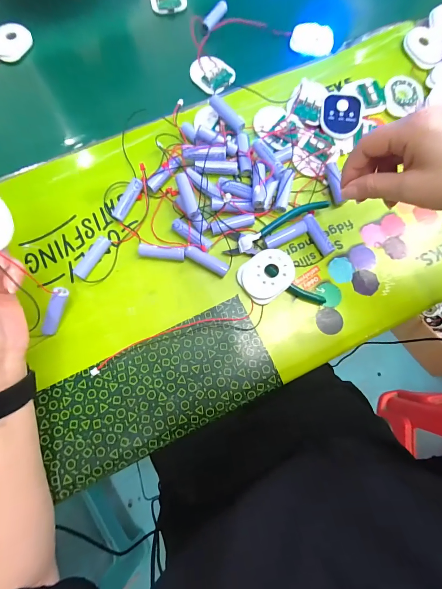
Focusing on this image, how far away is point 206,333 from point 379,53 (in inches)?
17.83

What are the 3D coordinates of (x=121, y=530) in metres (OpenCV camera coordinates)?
(-0.279, 0.660, 0.808)

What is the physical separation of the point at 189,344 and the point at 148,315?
0.05 metres

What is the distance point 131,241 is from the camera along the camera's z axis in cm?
32.6

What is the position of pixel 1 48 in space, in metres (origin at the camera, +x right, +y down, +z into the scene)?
(-0.302, -0.339, 0.399)

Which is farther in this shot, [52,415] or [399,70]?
[399,70]

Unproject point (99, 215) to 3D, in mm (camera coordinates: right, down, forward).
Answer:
(-141, -92, 335)

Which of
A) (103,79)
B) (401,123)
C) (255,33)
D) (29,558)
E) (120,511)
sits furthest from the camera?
(120,511)

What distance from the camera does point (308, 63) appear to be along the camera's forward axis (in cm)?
41.2

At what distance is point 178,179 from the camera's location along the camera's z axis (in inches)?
12.51

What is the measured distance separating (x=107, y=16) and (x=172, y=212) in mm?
644

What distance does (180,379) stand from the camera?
29.5 cm

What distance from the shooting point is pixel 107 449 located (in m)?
0.28

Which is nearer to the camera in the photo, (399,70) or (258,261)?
(258,261)

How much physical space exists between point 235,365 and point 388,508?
0.16 metres

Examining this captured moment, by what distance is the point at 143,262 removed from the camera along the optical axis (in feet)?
1.05

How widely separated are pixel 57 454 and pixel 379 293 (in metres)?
0.37

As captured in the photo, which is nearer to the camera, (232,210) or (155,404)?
(155,404)

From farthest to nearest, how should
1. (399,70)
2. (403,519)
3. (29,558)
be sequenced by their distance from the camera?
(399,70)
(29,558)
(403,519)

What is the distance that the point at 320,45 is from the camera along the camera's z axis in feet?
1.34

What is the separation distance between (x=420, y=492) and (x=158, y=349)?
0.24m

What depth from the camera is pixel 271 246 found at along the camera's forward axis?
0.32 meters

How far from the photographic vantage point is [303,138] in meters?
0.35
